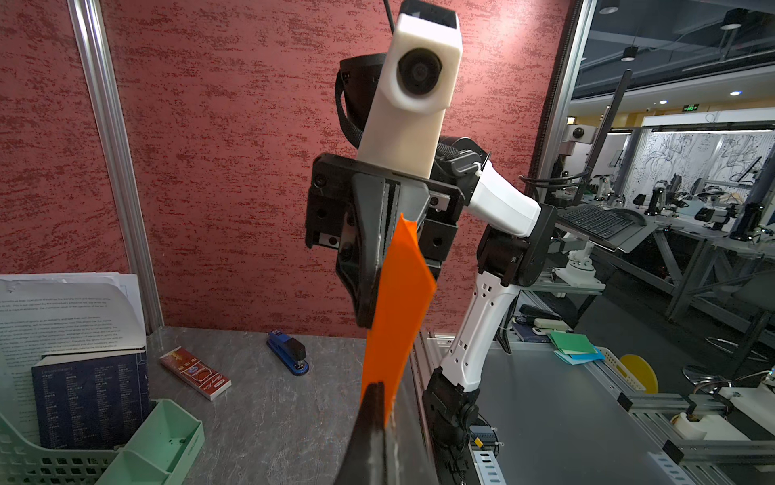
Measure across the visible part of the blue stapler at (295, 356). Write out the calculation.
True span ≈ 14.1 cm
Opposite edges: (273, 331), (307, 371)
Apparent span = √((307 − 273)² + (371 − 331)²) = 52 px
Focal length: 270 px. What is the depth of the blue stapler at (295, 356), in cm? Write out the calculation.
Distance from the camera = focal length × true span / apparent span = 270 × 14.1 / 52 = 73.2 cm
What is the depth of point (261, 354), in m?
0.71
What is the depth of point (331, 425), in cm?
55.8
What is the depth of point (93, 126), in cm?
58.7
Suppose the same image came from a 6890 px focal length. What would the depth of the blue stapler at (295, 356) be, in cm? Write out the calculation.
Distance from the camera = focal length × true span / apparent span = 6890 × 14.1 / 52 = 1868.2 cm
